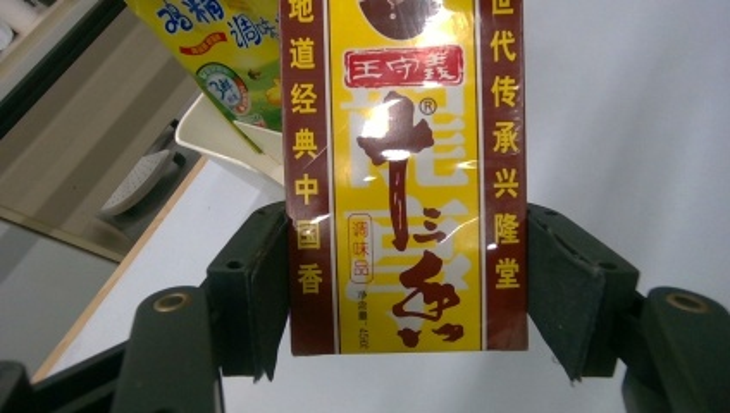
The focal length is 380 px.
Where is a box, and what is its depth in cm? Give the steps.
Pixel: (403, 67)
Opposite edges: (284, 177), (523, 172)
Apparent size = √((523 - 284)² + (177 - 172)²) = 239 px
True size ≈ 5.2 cm
Distance = focal length · true size / apparent size = 380 · 5.2 / 239 = 8.3 cm
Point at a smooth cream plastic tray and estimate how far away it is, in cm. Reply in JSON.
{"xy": [205, 133], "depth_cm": 29.6}
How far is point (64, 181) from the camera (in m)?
1.133
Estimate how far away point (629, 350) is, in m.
0.061
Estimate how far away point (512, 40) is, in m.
0.079
